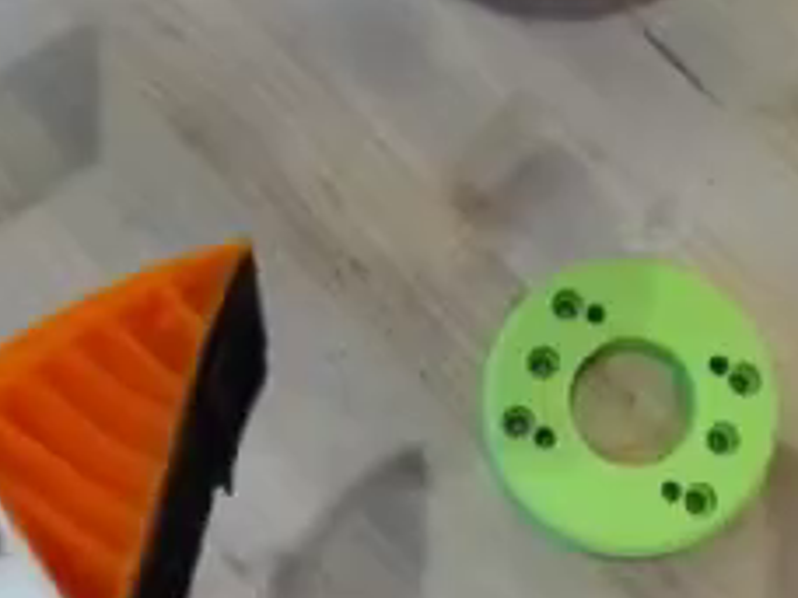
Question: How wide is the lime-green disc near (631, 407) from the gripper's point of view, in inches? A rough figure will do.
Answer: roughly 3 inches

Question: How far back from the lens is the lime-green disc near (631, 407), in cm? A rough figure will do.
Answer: roughly 39 centimetres

